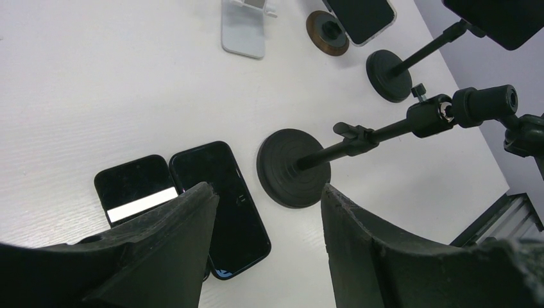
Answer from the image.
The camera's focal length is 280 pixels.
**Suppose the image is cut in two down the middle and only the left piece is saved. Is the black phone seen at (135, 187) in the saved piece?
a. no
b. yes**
b

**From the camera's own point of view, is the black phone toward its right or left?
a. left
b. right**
a

